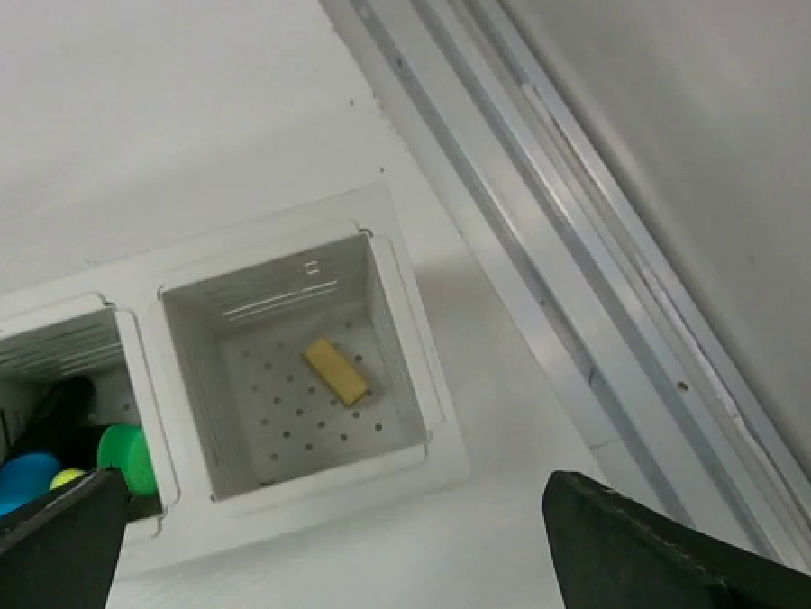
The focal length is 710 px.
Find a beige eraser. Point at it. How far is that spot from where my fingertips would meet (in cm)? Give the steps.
Where the fingertips would meet: at (331, 485), depth ≈ 14.9 cm
Beige eraser: at (334, 370), depth ≈ 33.4 cm
Forward = object depth - fingertip depth = 33.4 - 14.9 = 18.5 cm
Right of the fingertips ≈ 0.2 cm
Down from the fingertips ≈ -2.8 cm
Total distance = sqrt(forward^2 + right^2 + down^2) = sqrt(18.5^2 + 0.2^2 + (-2.8)^2) = 18.7 cm
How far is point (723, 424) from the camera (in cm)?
36.9
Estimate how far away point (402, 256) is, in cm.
24.0
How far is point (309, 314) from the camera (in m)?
0.33
